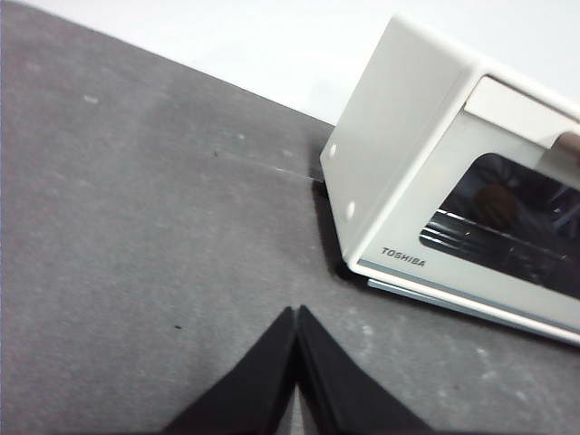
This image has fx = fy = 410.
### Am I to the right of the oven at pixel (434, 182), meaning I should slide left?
No

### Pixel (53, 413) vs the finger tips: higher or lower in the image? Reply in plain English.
Pixel (53, 413) is lower in the image.

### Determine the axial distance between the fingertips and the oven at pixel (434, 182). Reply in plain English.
Along where the gripper points, the separation between its tips and the oven at pixel (434, 182) is 18.4 centimeters.

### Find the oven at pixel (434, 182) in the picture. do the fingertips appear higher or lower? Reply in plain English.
In the picture, the fingertips appear lower than the oven at pixel (434, 182).

